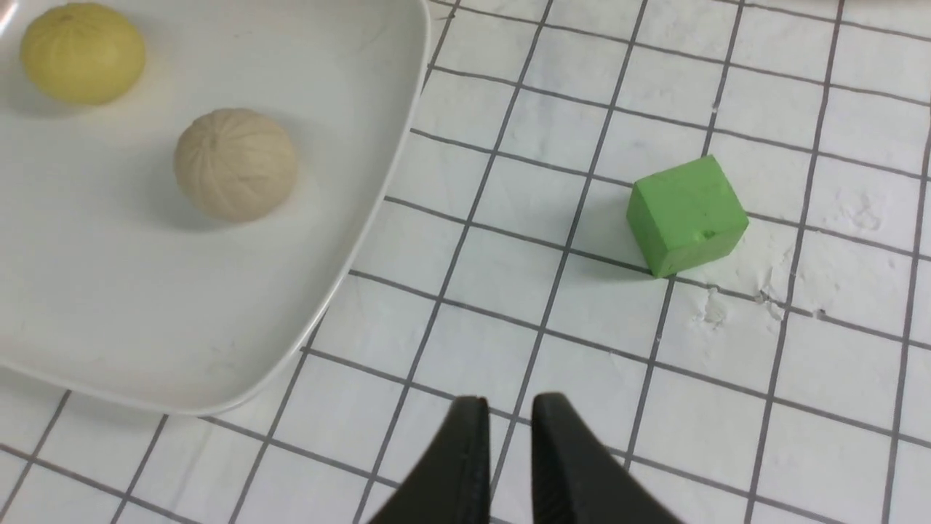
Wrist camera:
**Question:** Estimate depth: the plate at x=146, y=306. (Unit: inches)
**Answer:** approx. 11.6 in

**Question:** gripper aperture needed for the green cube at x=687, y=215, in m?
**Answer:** approx. 0.047 m

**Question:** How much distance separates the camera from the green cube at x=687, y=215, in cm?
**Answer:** approx. 26.5 cm

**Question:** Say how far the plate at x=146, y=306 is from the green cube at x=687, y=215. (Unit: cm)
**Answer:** approx. 23.6 cm

